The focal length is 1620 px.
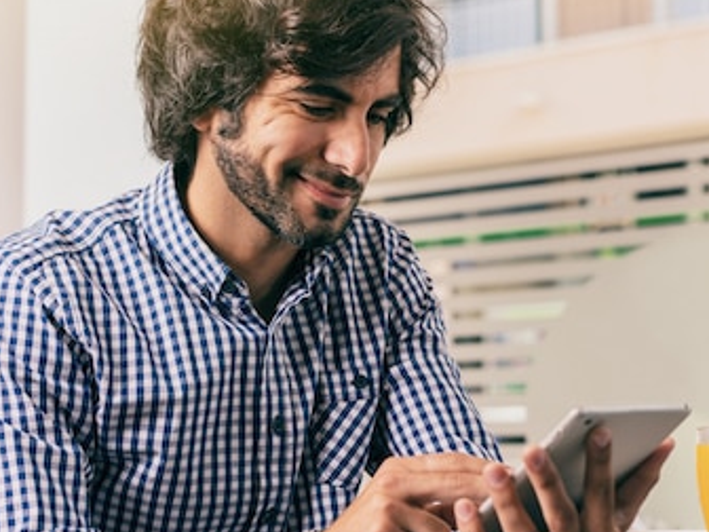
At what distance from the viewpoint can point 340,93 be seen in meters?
1.56

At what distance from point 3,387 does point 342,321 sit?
0.42 meters

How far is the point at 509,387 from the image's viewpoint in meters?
4.10

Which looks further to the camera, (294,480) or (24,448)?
(294,480)

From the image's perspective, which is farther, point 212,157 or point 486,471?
point 212,157

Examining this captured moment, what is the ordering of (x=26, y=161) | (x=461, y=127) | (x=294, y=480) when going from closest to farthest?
(x=294, y=480) → (x=26, y=161) → (x=461, y=127)

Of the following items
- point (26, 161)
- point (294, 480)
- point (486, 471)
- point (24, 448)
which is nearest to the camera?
point (486, 471)

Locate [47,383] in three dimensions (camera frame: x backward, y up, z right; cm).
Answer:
(-136, -10, -26)

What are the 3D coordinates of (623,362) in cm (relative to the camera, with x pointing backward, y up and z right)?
(-380, -23, 64)

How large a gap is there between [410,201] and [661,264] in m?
0.88

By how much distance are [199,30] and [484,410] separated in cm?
258

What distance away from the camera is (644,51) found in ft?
14.2

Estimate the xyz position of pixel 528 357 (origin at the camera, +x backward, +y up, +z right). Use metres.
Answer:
(-4.05, -0.23, 0.44)

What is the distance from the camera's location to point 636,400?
377 cm

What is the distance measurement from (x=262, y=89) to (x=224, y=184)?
10 centimetres

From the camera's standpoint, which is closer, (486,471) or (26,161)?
(486,471)

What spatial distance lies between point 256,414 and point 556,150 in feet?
9.46

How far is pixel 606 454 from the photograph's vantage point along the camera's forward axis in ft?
3.58

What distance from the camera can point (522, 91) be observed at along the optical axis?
453cm

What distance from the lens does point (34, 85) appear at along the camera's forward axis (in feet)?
12.8

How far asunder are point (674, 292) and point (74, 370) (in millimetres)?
2586

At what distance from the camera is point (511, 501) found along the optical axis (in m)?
1.07

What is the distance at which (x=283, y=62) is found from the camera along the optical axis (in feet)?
5.22
